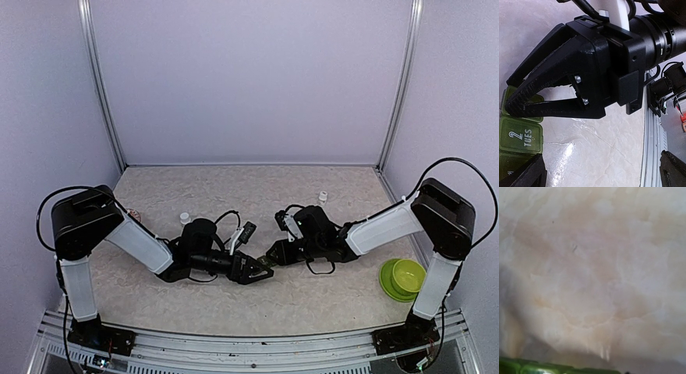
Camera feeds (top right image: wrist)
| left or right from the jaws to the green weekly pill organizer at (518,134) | left |
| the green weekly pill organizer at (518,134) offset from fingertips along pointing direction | 0.008 meters |
